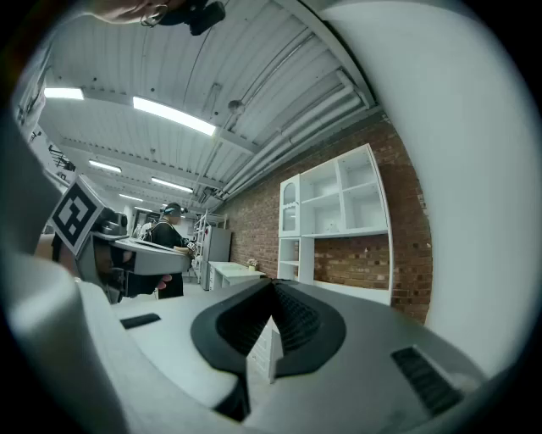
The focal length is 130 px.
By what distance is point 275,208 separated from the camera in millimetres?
1965

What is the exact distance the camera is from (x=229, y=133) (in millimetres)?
1808

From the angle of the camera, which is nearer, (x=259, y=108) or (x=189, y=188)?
(x=259, y=108)

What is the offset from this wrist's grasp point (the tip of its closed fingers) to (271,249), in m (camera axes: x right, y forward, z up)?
(0.003, 1.746, -0.442)

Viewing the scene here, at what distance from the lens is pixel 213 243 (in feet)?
8.918

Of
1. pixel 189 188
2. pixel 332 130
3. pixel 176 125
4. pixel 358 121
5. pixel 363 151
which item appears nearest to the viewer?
pixel 363 151

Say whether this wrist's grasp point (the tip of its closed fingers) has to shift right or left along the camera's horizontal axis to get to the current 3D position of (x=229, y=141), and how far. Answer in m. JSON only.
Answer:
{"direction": "left", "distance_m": 0.668}

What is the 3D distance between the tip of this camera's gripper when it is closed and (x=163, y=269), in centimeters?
13.9

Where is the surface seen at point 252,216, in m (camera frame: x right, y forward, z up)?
(-0.369, 2.475, -0.008)

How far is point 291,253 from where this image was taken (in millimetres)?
1379

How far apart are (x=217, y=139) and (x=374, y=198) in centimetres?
217.1

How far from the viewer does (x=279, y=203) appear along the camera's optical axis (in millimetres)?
1928

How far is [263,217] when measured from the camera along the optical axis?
2.168 metres

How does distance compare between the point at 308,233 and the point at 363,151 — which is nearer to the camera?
the point at 363,151

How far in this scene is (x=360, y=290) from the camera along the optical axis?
2.697 feet

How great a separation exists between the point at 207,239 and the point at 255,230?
1283 mm

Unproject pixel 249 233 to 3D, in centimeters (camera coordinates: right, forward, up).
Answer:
(-43.2, 243.8, -33.6)

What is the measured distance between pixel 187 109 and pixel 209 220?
2960 mm

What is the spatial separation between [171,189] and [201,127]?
3717 mm

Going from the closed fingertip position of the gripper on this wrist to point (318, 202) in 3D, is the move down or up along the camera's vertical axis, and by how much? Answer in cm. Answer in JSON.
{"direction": "up", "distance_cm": 18.2}

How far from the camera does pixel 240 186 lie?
9.179 ft

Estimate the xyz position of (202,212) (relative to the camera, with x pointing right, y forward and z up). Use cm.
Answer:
(-273.7, 472.5, 15.3)

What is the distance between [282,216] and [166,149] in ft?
9.305

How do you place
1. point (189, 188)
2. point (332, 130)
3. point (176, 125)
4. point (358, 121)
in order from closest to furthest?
point (358, 121), point (332, 130), point (176, 125), point (189, 188)

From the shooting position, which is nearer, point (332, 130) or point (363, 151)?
point (363, 151)

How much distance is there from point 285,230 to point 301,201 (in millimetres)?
324

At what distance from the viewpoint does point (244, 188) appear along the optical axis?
307.4 cm
